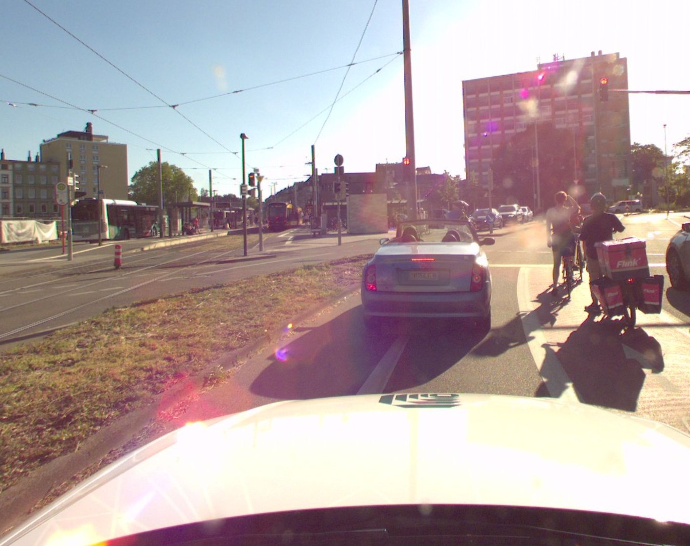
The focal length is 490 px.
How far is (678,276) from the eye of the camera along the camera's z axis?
26.8 feet

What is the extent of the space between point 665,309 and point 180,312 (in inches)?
284

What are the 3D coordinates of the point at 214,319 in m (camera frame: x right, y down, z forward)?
(-1.71, 0.57, 7.12)

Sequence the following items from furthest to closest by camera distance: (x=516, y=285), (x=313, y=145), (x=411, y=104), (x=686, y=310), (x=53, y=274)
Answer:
(x=313, y=145)
(x=53, y=274)
(x=411, y=104)
(x=516, y=285)
(x=686, y=310)

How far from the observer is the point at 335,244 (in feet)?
82.9

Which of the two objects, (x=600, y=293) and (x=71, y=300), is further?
(x=71, y=300)

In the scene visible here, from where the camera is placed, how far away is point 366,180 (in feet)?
235

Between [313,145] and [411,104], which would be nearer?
[411,104]

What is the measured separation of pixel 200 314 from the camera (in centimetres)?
728

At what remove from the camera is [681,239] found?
8.06m

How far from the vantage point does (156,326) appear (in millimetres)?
6712

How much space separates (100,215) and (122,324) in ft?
106

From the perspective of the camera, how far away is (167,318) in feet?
23.3

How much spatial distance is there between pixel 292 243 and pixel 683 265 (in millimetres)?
21013

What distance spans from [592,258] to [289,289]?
523 cm

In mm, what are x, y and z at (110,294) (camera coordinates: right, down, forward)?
(-5002, 366, 11665)

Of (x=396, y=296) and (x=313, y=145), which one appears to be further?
(x=313, y=145)

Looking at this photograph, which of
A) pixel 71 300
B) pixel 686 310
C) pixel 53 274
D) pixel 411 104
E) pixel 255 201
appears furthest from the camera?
pixel 255 201

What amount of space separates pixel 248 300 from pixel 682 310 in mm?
6665

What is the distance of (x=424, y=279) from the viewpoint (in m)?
5.87

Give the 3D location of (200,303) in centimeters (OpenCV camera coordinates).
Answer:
(-224, 42, 837)

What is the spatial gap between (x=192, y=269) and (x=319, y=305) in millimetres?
9603

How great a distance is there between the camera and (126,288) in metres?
12.6
